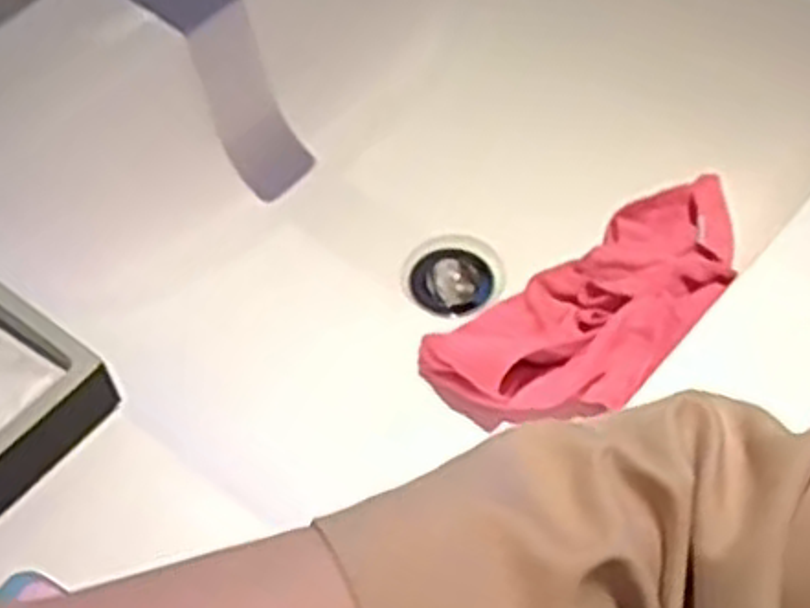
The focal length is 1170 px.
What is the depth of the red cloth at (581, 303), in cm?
75.2
